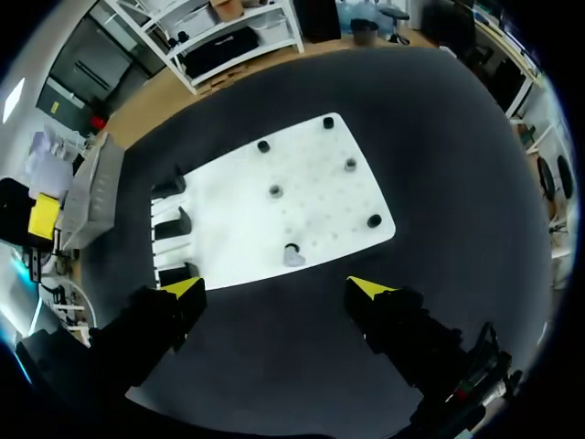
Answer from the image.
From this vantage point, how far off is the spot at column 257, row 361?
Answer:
Roughly 16.4 cm from the viewpoint.
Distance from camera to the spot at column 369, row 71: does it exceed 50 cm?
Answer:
No.
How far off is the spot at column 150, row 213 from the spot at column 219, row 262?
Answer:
About 16.7 cm, straight-line.
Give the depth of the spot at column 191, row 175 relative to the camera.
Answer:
Estimated at 24.4 cm.
